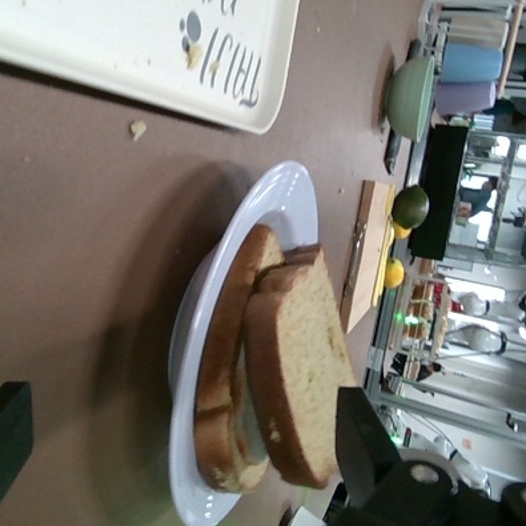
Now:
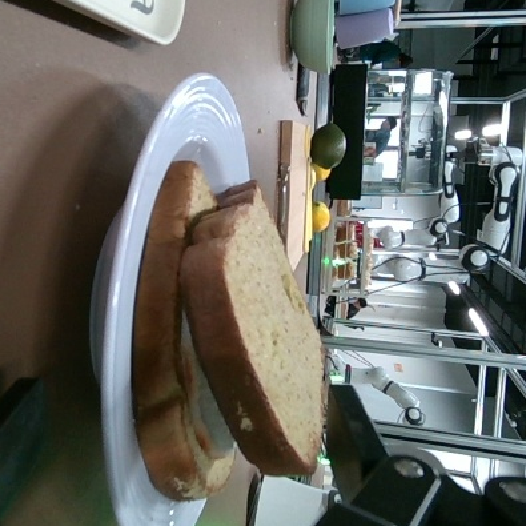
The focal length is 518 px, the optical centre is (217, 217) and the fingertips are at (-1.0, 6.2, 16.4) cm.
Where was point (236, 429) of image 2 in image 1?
[267, 438]
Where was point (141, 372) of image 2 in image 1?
[203, 382]
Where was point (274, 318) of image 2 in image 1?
[313, 361]
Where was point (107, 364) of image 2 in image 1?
[182, 370]
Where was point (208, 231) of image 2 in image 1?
[271, 284]
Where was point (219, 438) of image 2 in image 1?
[255, 448]
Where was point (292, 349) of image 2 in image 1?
[324, 389]
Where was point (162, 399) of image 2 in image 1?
[216, 406]
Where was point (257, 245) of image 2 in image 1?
[310, 300]
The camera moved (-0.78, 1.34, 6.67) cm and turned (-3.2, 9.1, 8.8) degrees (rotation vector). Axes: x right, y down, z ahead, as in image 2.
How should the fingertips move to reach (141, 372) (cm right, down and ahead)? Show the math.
Same point in image 1: (203, 382)
Lens distortion: small, but there's too little parallax to triangulate reliably
Estimated depth ≈ 19.9 cm
Right of the camera = (x − centre x) × depth / focal length = (141 − 217) × 19.9 / 518 = -2.9 cm
Down from the camera = (y − centre y) × depth / focal length = (372 − 217) × 19.9 / 518 = 6.0 cm
From the fingertips = (right, down, depth) − fingertips = (-2.9, 6.0, 19.9) − (-1.0, 6.2, 16.4) = (-1.9, -0.2, 3.5) cm
Would closing now pinch that exact spot? no
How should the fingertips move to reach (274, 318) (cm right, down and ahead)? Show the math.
Same point in image 1: (313, 361)
Lens distortion: small
Without the rotation = (313, 361) rotated by (3.2, -9.1, -8.8) degrees = (247, 318)
Disparity in x = 247 − 274 = -27 px
Pixels from centre = 247 − 217 = 30 px
Depth = (focal length × move right − pixels from centre × move ahead) / disparity = (518 × (-0.78) − 30 × 6.67) / (-27) = (-404.04 − 200.1) / (-27) = -604.14 / (-27) = 22.4 cm
Right of the camera = (x − centre x) × depth / focal length = (274 − 217) × 22.4 / 518 = 2.5 cm
Down from the camera = (y − centre y) × depth / focal length = (318 − 217) × 22.4 / 518 = 4.4 cm
From the fingertips = (right, down, depth) − fingertips = (2.5, 4.4, 22.4) − (-1.0, 6.2, 16.4) = (3.5, -1.8, 6.0) cm
Would closing now pinch that exact spot? no
